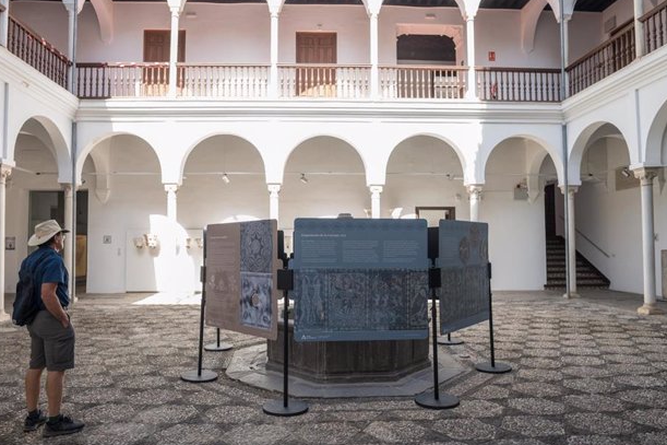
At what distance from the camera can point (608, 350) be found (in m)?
7.13

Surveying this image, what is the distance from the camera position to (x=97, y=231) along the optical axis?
608 inches

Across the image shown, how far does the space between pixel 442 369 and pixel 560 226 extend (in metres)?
15.7

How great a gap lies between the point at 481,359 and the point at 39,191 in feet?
48.8

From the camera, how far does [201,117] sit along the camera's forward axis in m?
13.3

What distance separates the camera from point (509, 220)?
16.3m

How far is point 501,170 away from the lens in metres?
16.4

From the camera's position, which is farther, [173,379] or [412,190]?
[412,190]

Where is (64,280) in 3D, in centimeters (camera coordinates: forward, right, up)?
(399, -211, -45)

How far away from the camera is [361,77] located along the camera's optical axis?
15.2 metres

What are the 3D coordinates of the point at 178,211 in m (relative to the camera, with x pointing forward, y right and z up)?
(15.61, -4.76, 0.34)

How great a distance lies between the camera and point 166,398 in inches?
195

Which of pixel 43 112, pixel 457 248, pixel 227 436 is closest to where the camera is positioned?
pixel 227 436

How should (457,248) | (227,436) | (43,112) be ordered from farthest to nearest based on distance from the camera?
(43,112) > (457,248) > (227,436)

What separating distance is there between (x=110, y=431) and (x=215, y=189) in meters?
12.2

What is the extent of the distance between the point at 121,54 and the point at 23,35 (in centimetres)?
495

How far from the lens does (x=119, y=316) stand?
10561 millimetres

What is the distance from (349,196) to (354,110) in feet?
10.7

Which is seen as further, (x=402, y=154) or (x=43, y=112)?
(x=402, y=154)

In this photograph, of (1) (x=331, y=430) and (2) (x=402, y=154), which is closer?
(1) (x=331, y=430)

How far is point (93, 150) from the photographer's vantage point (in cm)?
1491

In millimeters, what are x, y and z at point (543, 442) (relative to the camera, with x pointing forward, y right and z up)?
(3830, 1566, -1639)

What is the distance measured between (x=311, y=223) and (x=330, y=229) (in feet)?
0.62
